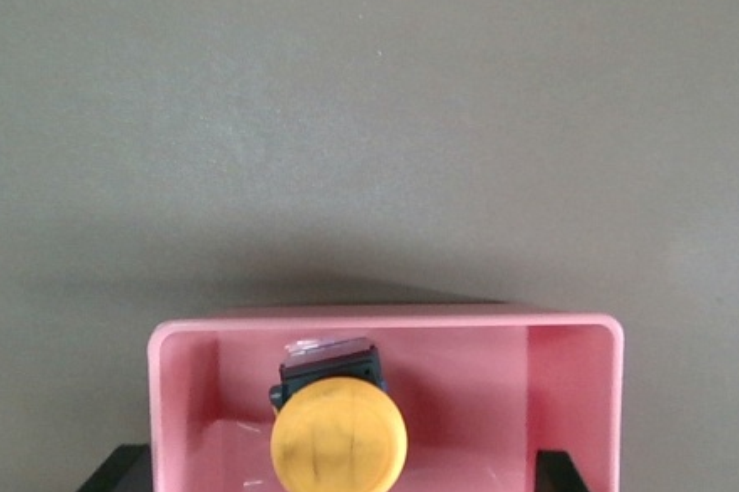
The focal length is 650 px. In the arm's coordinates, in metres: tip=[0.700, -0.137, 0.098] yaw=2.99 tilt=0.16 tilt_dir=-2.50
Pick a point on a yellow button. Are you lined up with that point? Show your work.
Yellow button: at (338, 432)
Going straight down, the gripper lands at: (345, 440)
Gap right in the picture ≈ -0.002 m
Gap up in the picture ≈ 0.003 m
Picture right, in the arm's axes = (cos(yaw), sin(yaw)) = (cos(2.99), sin(2.99)) = (-0.989, 0.151)
Picture up, in the arm's axes = (-sin(yaw), cos(yaw)) = (-0.151, -0.989)
Move = gap right × picture right + gap up × picture up = -0.002 × (-0.989, 0.151) + 0.003 × (-0.151, -0.989) = (0.002, -0.003) m
New position = tip + move = (0.700, -0.137) + (0.002, -0.003) = (0.702, -0.140) m
Length of the move = √(0.002² + (-0.003)²) = 0.004 m
Lined up (within 0.02 m)? 0.004 < 0.02, so yes
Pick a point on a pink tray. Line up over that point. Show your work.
Pink tray: at (494, 385)
Going straight down, the gripper lands at: (345, 440)
Gap right in the picture ≈ 0.065 m
Gap up in the picture ≈ -0.006 m (measured in the arm's xy plane; from this camera angle, the point appears above the landing spot)
Picture right, in the arm's axes = (cos(yaw), sin(yaw)) = (cos(2.99), sin(2.99)) = (-0.989, 0.151)
Picture up, in the arm's axes = (-sin(yaw), cos(yaw)) = (-0.151, -0.989)
Move = gap right × picture right + gap up × picture up = 0.065 × (-0.989, 0.151) + (-0.006) × (-0.151, -0.989) = (-0.063, 0.016) m
New position = tip + move = (0.700, -0.137) + (-0.063, 0.016) = (0.637, -0.121) m
Length of the move = √((-0.063)² + 0.016²) = 0.065 m
Already lined up (within 0.02 m)? 0.065 ≥ 0.02, so no
